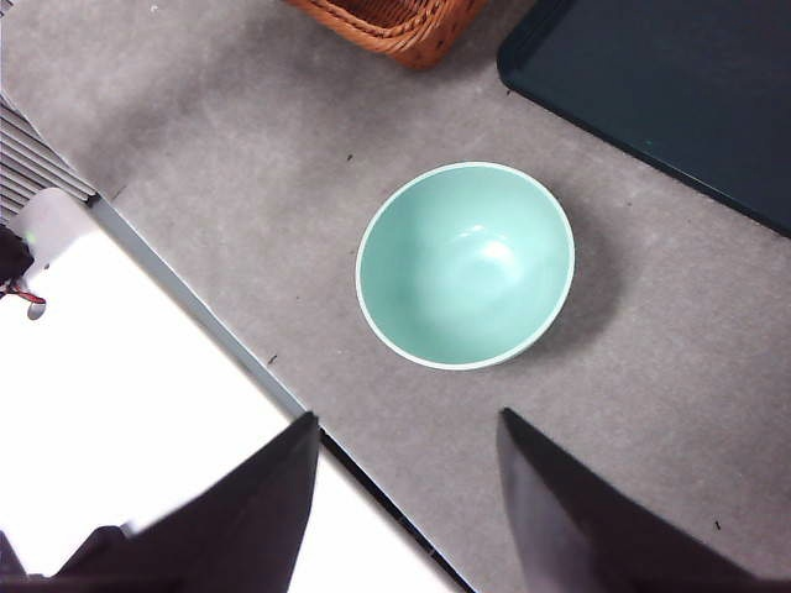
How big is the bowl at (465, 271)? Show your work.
Real size ≈ 12.3 cm
Edge pixels: (356, 265), (572, 265)
Size in the image = 572 − 356 = 216 px
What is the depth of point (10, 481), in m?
0.413
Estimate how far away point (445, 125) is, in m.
0.399
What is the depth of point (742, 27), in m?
0.348
